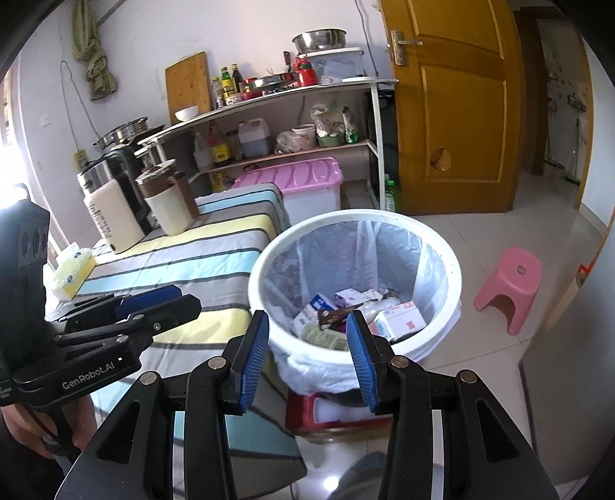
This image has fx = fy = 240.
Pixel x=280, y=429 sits 29 cm from the camera.
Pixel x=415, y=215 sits 119 cm from the camera.
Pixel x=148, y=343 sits 11 cm from the camera.
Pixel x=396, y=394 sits 7 cm from the camera.
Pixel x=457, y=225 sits 108 cm from the camera.
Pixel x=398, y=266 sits 36 cm from the camera.
